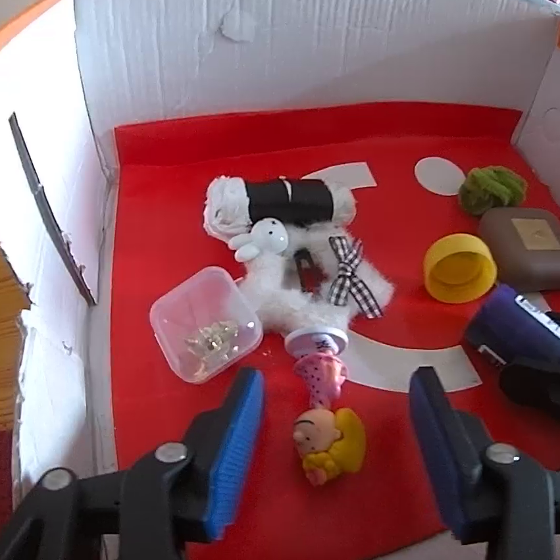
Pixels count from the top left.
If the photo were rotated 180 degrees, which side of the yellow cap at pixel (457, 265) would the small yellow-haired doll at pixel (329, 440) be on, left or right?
Right
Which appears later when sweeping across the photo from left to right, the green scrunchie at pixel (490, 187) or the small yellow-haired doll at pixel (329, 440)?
The green scrunchie
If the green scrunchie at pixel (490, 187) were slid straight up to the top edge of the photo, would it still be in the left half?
No
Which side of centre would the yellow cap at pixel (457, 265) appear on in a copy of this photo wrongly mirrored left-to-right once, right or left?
Left
